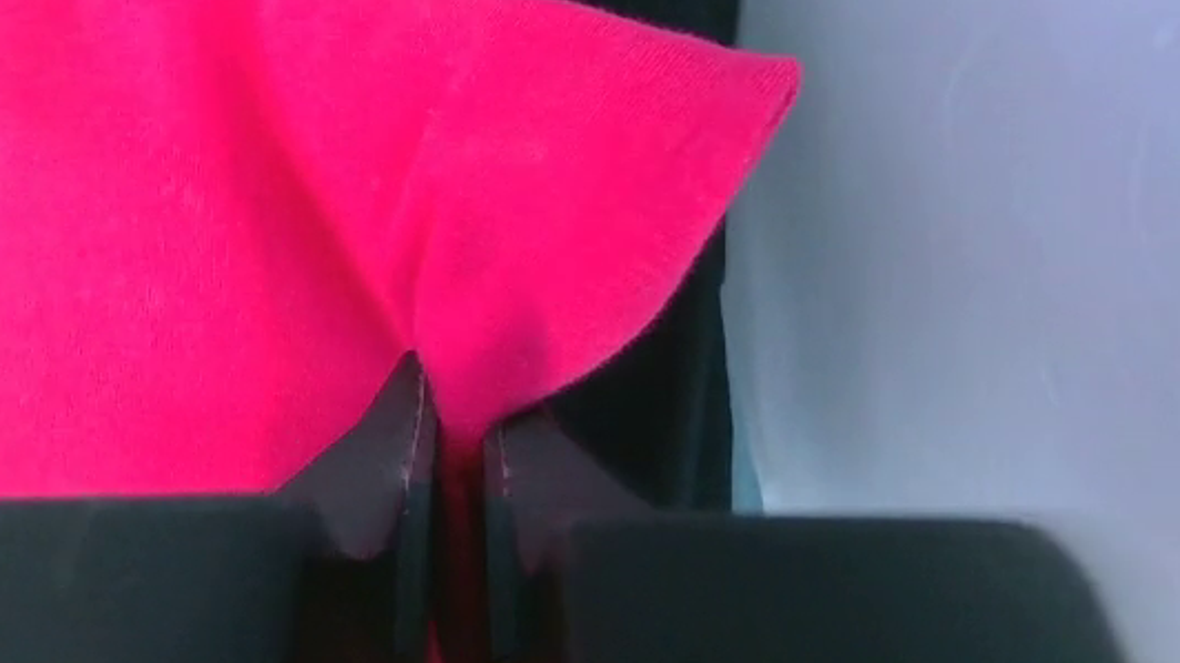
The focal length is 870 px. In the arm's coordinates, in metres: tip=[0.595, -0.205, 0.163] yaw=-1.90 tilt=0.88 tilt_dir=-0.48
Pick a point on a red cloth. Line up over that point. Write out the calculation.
Red cloth: pixel (125, 209)
Going straight down, the gripper lands at: (463, 369)
Error right in the picture ≈ -0.059 m
Error up in the picture ≈ 0.028 m
Picture right, in the arm's axes = (cos(yaw), sin(yaw)) = (cos(-1.90), sin(-1.90)) = (-0.323, -0.946)
Picture up, in the arm's axes = (-sin(yaw), cos(yaw)) = (0.946, -0.323)
Move = error right · picture right + error up · picture up = -0.059 · (-0.323, -0.946) + 0.028 · (0.946, -0.323) = (0.046, 0.047) m
New position = tip + move = (0.595, -0.205) + (0.046, 0.047) = (0.641, -0.158) m
Length of the move = √(0.046² + 0.047²) = 0.066 m
Lined up to begin with (within 0.02 m)? 0.066 ≥ 0.02, so no
